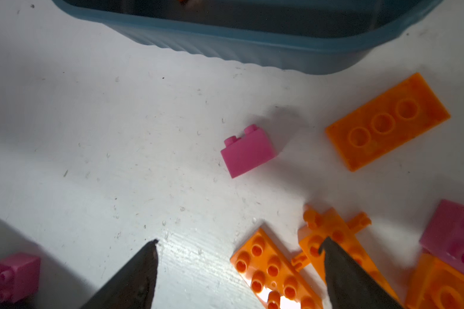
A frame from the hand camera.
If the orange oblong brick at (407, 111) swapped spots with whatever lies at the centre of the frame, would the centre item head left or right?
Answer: Right
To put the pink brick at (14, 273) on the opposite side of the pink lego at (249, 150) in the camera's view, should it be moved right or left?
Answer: Right
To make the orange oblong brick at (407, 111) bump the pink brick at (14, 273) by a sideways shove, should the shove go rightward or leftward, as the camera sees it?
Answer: Leftward
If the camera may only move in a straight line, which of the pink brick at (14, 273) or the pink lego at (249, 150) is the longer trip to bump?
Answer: The pink brick
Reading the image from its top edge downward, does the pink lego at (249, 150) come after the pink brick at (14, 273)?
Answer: No
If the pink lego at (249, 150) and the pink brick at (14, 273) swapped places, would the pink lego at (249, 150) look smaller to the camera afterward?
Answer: Yes
